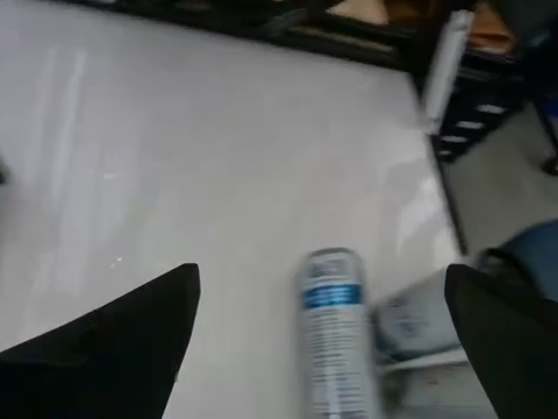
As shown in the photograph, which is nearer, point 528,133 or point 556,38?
point 556,38

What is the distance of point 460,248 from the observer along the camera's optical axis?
0.437m

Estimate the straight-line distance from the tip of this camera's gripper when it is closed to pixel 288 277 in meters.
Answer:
0.255

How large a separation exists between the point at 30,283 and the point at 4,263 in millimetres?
26

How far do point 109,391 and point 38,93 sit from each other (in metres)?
0.390

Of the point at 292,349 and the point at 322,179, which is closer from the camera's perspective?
the point at 292,349

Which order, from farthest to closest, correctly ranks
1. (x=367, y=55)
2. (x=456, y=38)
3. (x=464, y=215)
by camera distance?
(x=464, y=215) → (x=367, y=55) → (x=456, y=38)

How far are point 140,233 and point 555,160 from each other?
214.9 centimetres

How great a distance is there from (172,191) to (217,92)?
5.41 inches

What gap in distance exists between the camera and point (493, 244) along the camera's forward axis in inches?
60.97

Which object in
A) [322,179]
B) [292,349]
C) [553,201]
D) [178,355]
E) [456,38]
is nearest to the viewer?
[178,355]

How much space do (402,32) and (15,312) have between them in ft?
1.868

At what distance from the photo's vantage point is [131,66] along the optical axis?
16.13 inches

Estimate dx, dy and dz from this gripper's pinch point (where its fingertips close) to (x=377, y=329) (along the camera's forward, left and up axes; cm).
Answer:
(20.9, -7.2, -8.3)

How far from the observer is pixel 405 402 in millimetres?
291

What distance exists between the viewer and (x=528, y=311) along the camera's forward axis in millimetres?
74

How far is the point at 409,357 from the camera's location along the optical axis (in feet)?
0.986

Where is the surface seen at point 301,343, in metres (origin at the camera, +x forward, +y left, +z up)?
(0.336, -0.020, -0.121)

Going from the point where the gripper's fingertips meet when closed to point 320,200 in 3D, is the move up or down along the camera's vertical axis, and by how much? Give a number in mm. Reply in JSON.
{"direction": "up", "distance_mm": 30}

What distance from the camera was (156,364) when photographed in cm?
7.9

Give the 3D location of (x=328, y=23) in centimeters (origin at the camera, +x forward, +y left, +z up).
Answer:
(52.1, -6.9, 25.7)

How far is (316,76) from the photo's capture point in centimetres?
48.9

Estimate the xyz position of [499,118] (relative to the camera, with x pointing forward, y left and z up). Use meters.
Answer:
(0.634, -0.377, 0.156)

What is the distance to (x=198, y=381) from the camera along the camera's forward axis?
0.981 feet

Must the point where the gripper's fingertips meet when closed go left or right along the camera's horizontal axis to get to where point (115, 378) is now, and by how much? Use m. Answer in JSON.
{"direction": "left", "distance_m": 0.040}

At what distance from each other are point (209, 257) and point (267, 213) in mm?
75

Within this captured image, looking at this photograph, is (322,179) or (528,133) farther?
(528,133)
